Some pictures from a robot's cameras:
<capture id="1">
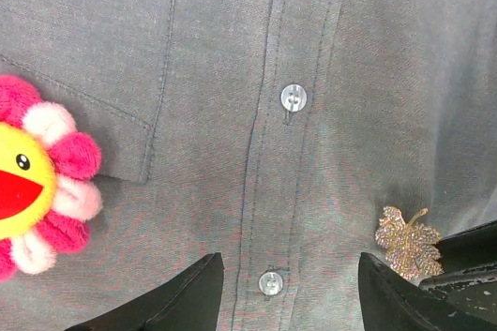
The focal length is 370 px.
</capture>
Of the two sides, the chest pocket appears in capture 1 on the left.
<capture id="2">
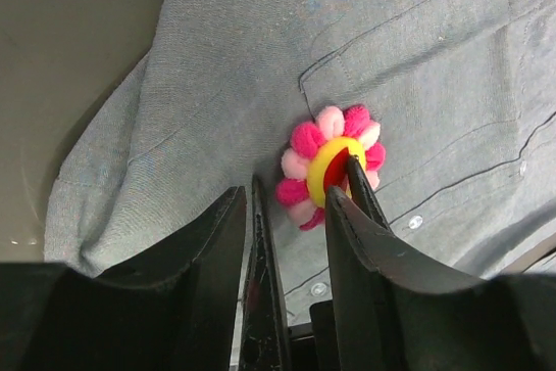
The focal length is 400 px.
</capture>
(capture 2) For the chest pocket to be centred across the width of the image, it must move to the left.
